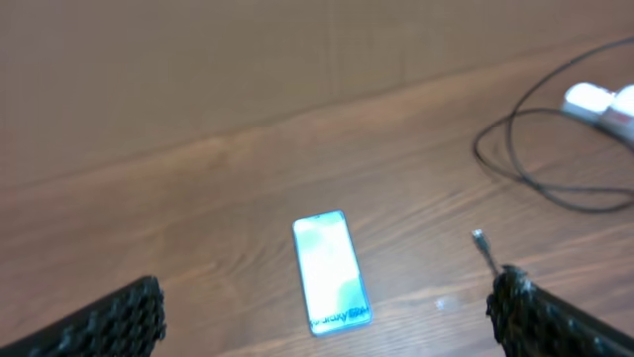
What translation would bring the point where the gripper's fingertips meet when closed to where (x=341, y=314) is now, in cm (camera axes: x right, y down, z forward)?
(3.0, 13.1, 29.4)

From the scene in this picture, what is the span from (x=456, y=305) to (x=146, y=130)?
0.560 metres

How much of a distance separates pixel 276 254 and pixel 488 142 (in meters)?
0.391

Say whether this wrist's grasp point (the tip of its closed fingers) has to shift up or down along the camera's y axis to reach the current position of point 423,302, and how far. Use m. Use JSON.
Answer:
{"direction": "down", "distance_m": 0.119}

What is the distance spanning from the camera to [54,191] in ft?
1.859

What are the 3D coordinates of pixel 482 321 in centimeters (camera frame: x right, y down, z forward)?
(19.5, 16.8, 37.7)

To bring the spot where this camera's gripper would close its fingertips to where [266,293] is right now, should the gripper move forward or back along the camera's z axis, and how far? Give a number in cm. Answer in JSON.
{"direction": "forward", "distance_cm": 32.7}

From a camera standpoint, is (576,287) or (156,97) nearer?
(576,287)

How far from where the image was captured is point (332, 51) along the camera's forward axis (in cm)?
55.0

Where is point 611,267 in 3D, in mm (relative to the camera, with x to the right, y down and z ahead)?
(368, 110, 399)

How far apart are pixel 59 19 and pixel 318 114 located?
0.402m

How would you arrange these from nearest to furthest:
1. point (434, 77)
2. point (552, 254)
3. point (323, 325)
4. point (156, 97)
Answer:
point (323, 325) → point (552, 254) → point (156, 97) → point (434, 77)

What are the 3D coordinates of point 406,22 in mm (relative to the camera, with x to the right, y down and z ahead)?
(152, -267, 546)

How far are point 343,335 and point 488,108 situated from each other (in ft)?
1.529

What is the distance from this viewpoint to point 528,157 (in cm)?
51.0

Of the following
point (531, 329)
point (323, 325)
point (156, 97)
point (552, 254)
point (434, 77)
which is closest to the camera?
point (531, 329)

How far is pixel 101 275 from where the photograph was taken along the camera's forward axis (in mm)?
461

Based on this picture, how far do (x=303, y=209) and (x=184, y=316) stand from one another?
0.215 metres

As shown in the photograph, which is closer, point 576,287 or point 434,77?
point 576,287

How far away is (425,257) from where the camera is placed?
16.91 inches

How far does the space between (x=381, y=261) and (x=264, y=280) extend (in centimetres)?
15.9

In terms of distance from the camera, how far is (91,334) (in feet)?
0.218

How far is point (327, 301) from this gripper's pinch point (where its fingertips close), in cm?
32.8

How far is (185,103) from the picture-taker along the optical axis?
551 millimetres

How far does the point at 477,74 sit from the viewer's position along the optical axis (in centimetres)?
64.0

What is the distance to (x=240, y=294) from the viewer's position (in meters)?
0.425

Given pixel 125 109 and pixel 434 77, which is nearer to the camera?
pixel 125 109
